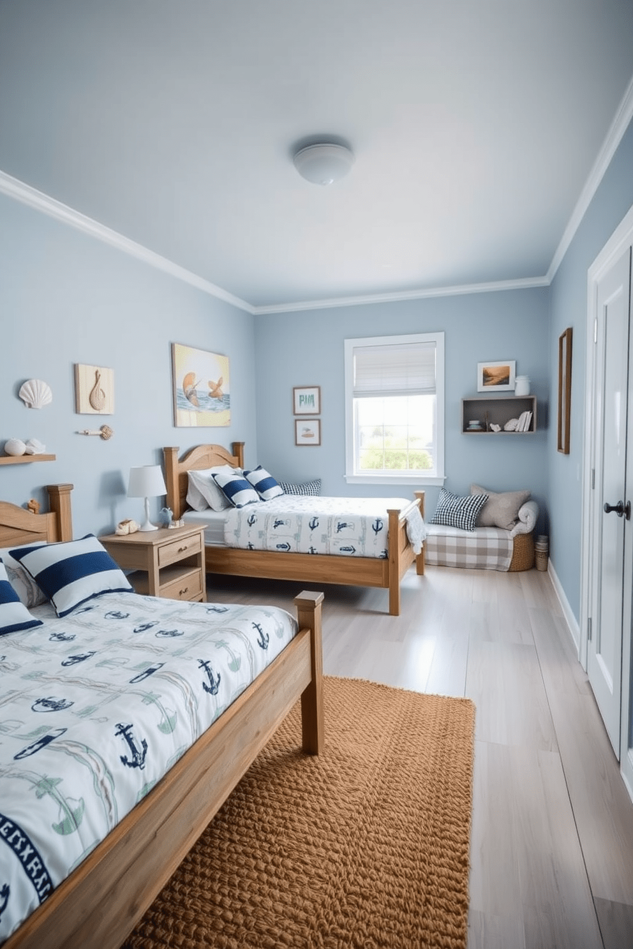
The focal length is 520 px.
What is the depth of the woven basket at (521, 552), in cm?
464.5
